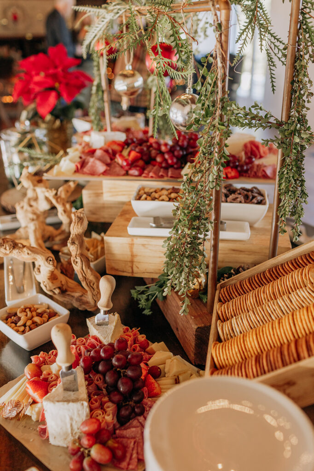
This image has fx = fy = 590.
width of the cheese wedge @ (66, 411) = 0.08 metres
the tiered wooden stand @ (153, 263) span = 0.40 metres
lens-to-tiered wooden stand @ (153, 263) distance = 1.30 metres
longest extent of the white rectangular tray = 0.27 metres
